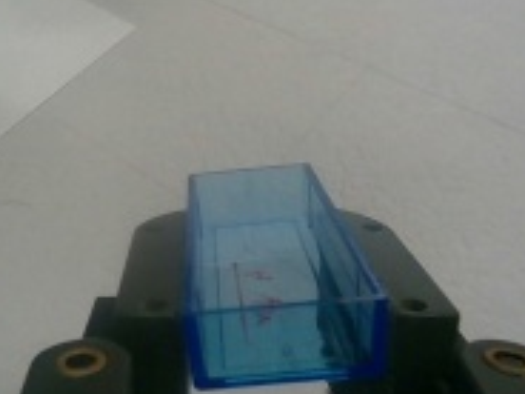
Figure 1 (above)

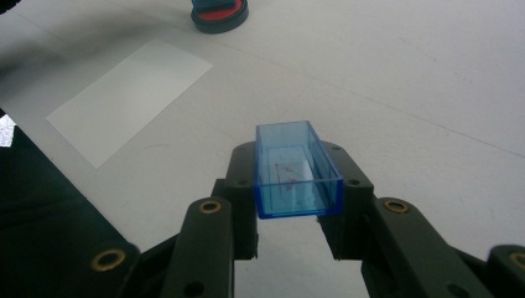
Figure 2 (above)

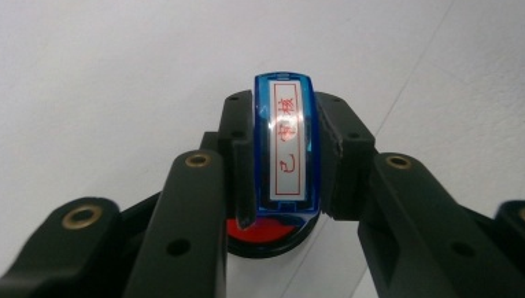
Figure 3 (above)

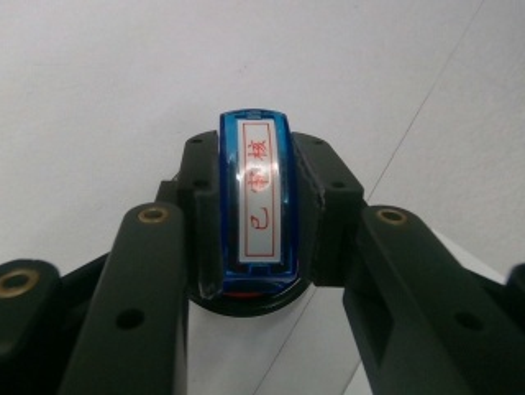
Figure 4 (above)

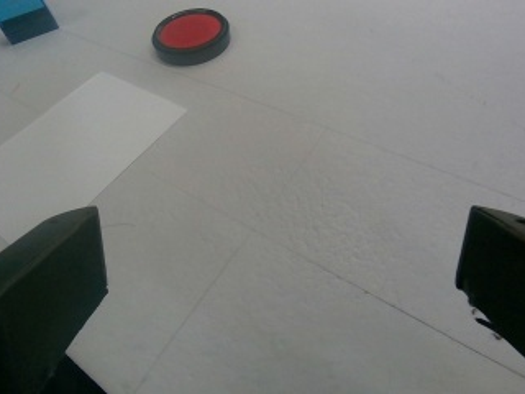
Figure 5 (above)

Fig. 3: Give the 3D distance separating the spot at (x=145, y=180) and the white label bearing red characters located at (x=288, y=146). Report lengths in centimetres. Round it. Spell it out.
Nine centimetres
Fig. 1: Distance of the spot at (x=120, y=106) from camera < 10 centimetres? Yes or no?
No
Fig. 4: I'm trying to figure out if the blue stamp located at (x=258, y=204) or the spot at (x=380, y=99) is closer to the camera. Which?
The blue stamp located at (x=258, y=204)
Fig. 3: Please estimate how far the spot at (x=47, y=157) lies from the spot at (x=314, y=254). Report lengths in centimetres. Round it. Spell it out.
Fifteen centimetres
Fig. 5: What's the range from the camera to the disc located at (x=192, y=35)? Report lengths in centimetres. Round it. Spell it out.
Thirty centimetres
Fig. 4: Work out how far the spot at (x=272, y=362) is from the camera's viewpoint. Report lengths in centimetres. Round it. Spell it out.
Fourteen centimetres
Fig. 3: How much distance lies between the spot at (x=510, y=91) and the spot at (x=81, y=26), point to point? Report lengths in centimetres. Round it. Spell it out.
Thirty centimetres
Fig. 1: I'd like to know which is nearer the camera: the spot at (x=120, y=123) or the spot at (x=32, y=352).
The spot at (x=32, y=352)
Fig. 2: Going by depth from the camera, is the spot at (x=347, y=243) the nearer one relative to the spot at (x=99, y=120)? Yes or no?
Yes
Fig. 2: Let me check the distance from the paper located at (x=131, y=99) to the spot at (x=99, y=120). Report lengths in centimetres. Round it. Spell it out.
Four centimetres
